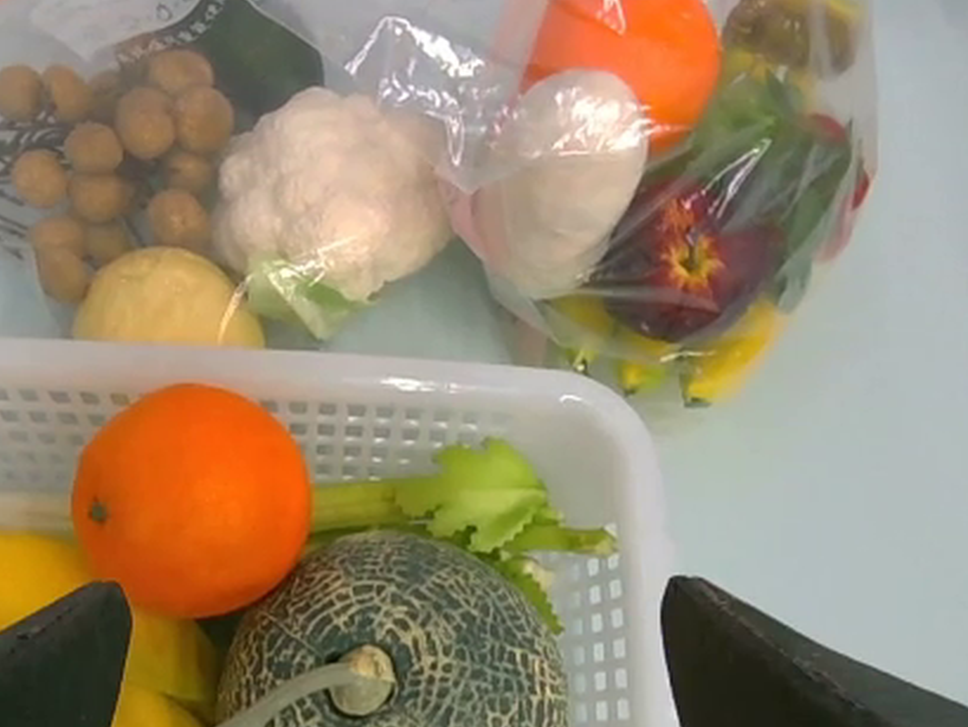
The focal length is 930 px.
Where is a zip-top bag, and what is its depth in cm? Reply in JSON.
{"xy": [112, 140], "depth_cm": 37.9}
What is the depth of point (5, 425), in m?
0.327
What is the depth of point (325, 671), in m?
0.269
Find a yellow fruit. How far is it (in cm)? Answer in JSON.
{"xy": [164, 294], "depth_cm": 35.4}
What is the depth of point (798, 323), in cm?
46.2
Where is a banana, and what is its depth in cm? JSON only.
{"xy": [730, 358], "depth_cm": 38.6}
